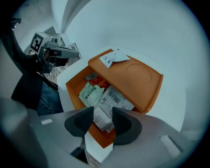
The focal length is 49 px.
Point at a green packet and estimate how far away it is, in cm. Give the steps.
Pixel: (91, 93)
Opposite edges: (85, 105), (95, 84)
Size in pixels = sqrt((95 - 85)^2 + (105 - 84)^2) = 23 px
True size ≈ 8.6 cm
Distance from the camera = focal length * true size / size in pixels = 49 * 8.6 / 23 = 18.3 cm
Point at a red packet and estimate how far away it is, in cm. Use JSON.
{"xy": [95, 80], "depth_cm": 20.2}
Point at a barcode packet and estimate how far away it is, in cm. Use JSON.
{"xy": [116, 98], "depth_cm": 15.1}
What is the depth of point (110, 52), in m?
0.21
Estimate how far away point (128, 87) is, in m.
0.11
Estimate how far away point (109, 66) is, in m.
0.15
